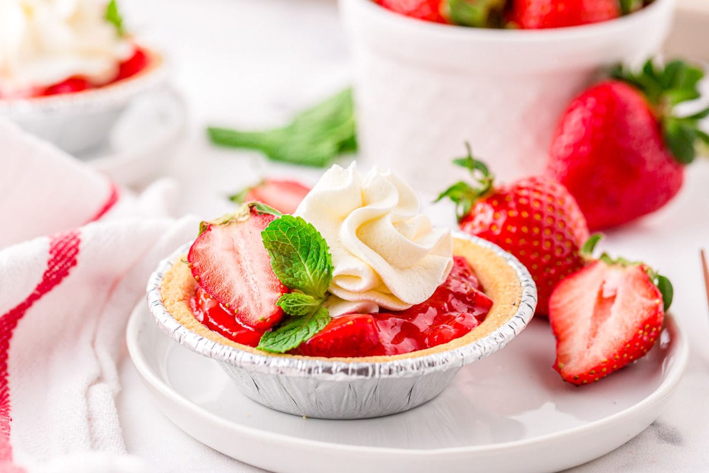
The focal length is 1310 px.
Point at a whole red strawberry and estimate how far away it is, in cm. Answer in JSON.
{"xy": [524, 223], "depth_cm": 30.9}
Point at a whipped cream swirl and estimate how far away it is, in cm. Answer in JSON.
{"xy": [376, 241], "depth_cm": 27.9}
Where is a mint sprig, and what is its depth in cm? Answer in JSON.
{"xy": [302, 134], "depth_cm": 43.7}
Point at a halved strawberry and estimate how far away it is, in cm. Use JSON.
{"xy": [605, 317], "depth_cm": 28.5}
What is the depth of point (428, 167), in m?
0.394
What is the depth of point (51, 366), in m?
0.292
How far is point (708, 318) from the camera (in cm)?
31.8
